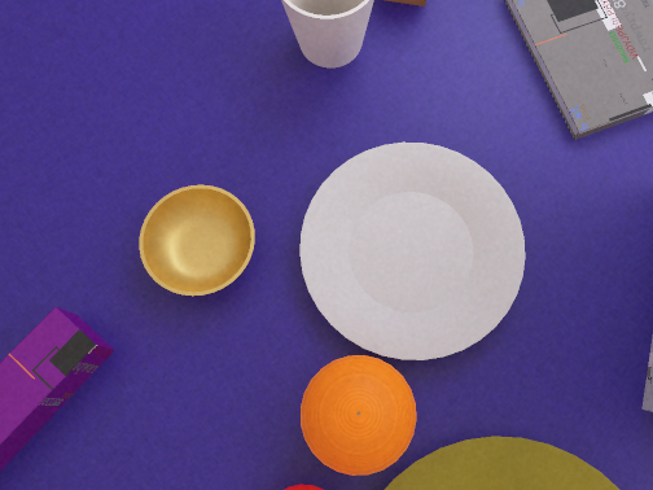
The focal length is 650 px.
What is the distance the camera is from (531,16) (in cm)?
57.6

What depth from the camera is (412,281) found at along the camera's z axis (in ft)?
1.730

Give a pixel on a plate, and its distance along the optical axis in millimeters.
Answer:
(412, 250), 534 millimeters

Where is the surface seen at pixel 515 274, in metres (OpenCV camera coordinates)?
(0.151, 0.023, 0.512)

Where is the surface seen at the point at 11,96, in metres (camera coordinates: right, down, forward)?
(-0.277, -0.131, 0.590)

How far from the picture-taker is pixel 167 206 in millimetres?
533

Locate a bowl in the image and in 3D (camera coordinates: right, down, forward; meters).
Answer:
[197, 240], at (-0.106, -0.004, 0.544)

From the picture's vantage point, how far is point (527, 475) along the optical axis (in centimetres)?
47.8

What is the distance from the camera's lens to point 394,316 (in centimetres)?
51.8

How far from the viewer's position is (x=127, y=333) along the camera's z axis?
530mm

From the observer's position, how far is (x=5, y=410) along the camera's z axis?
47.8 centimetres

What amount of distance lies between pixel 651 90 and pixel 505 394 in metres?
0.294

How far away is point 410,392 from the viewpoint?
457mm

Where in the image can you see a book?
[652,23]
